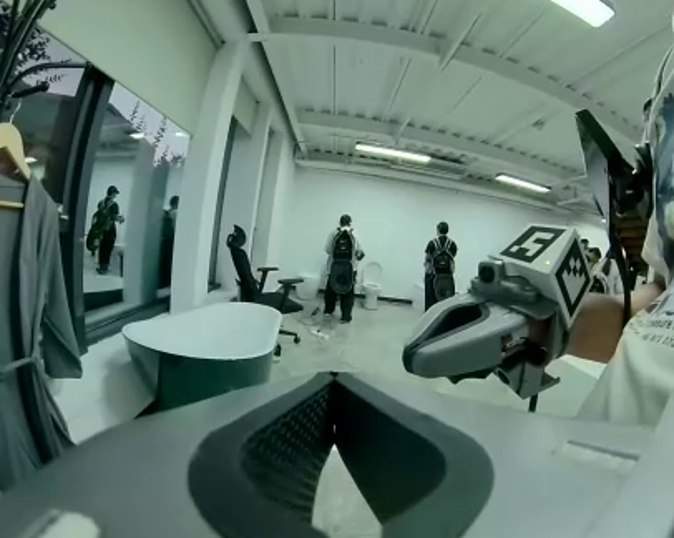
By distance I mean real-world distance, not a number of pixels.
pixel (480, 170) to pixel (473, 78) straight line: 212 cm
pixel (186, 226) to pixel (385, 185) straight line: 328 cm
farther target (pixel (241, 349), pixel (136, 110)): pixel (241, 349)
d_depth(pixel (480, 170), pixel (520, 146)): 74 cm
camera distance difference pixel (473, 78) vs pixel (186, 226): 29 cm
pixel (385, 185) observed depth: 401 cm
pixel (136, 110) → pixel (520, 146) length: 431 cm
